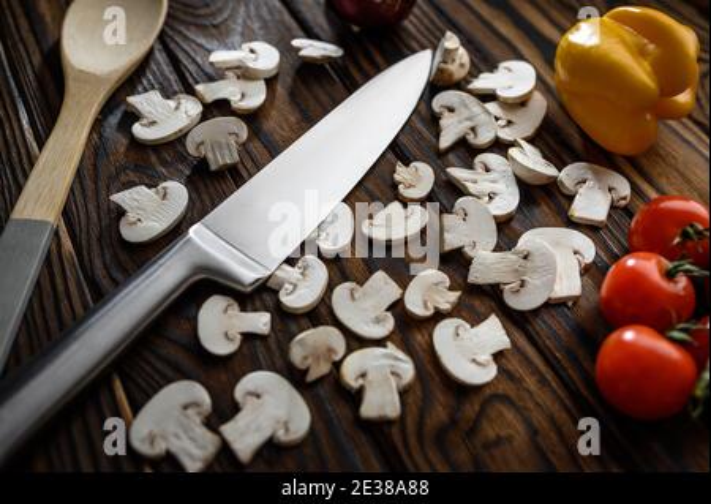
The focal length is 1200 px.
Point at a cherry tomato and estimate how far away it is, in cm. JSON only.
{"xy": [645, 373], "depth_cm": 60.5}
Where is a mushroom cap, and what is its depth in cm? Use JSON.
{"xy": [378, 364], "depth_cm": 62.6}
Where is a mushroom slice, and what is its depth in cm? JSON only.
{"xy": [266, 414], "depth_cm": 60.9}
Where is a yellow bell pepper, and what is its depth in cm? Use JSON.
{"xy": [628, 76], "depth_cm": 70.1}
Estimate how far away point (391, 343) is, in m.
0.638
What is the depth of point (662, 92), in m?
0.719
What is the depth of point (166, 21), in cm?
79.7
